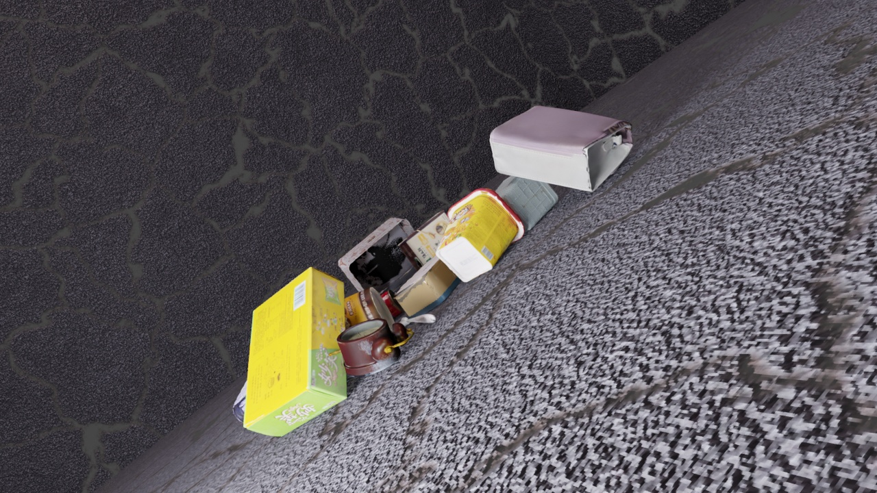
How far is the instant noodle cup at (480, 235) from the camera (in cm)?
105.6
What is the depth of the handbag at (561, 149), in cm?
106.4
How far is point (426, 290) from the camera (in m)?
1.086
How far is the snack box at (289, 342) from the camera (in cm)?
95.2
